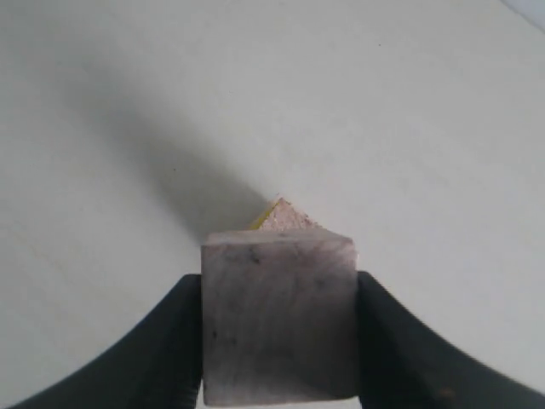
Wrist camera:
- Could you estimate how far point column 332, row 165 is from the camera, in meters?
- 0.414 meters.
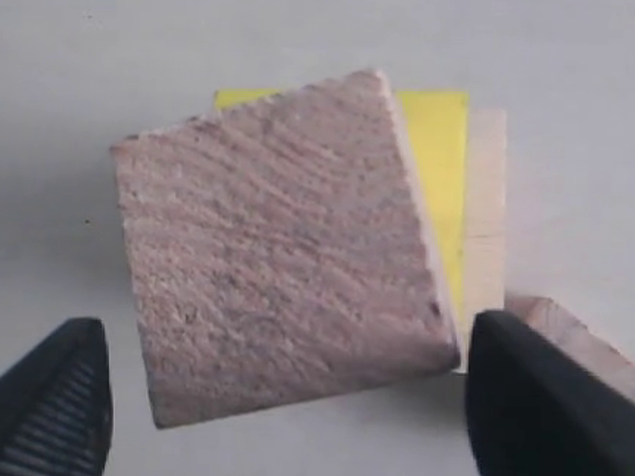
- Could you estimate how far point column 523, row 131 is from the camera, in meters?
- 0.294 meters.
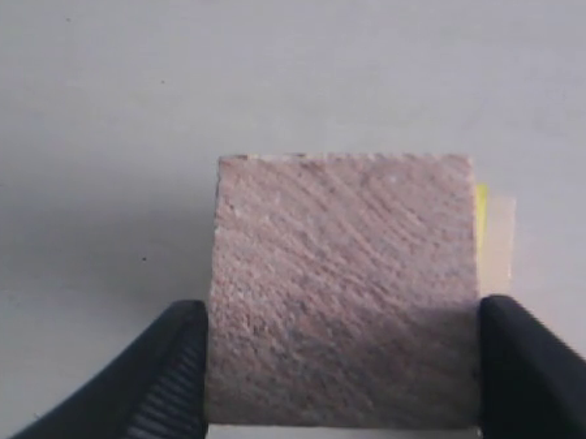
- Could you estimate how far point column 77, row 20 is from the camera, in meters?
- 0.380 meters.
